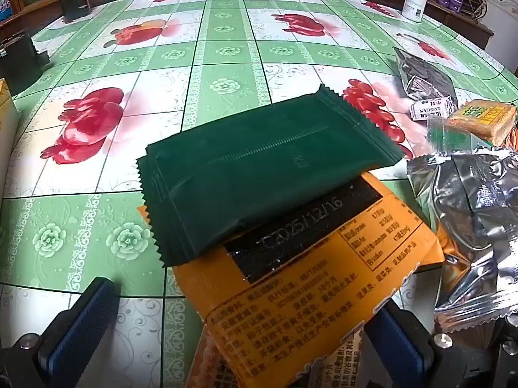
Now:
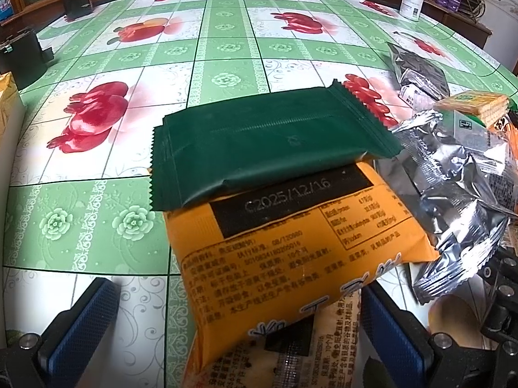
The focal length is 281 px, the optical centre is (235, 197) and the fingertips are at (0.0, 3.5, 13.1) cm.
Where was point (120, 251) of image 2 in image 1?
[114, 271]
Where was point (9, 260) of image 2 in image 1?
[3, 276]
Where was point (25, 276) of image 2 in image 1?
[19, 294]
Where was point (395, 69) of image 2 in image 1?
[401, 75]
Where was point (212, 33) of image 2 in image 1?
[211, 36]
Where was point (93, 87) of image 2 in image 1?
[88, 93]
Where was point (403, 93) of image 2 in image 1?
[409, 100]
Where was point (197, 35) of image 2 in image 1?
[196, 37]
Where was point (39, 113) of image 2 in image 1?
[33, 120]
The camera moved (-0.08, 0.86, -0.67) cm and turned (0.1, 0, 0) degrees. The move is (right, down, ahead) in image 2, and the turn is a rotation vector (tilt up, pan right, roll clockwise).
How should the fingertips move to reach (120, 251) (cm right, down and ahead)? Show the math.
Same point in image 1: (114, 271)
Lens distortion: too large to triangulate
Estimated depth ≈ 12.5 cm
Right of the camera ≈ -5.5 cm
Down from the camera ≈ 2.6 cm
From the fingertips = (right, down, depth) - fingertips = (-5.5, 2.6, 12.5) - (0.0, 3.5, 13.1) = (-5.5, -0.9, -0.6) cm
Would the fingertips close on that exact spot? no
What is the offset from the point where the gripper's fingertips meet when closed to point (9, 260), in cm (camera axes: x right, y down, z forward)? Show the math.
Same point in image 1: (3, 276)
Lens distortion: too large to triangulate
Estimated depth ≈ 11.8 cm
Right of the camera ≈ -12.8 cm
Down from the camera ≈ 3.5 cm
From the fingertips = (right, down, depth) - fingertips = (-12.8, 3.5, 11.8) - (0.0, 3.5, 13.1) = (-12.8, 0.0, -1.3) cm
Would the fingertips close on that exact spot? no
